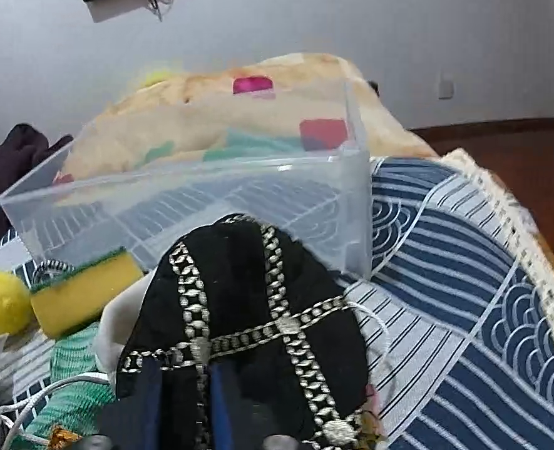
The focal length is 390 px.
How far does the camera sit from the surface at (402, 59) (centimeters)? 157.6 cm
From where the camera is, is the surface at (288, 296) the more distant one compared to the surface at (474, 338)? (Y/N) N
I'd like the distance from the camera to the surface at (179, 285). Measure in centimeters. 11.3 cm
What distance separates the surface at (94, 407) from the surface at (474, 338) (centimeters)? 17.1 cm
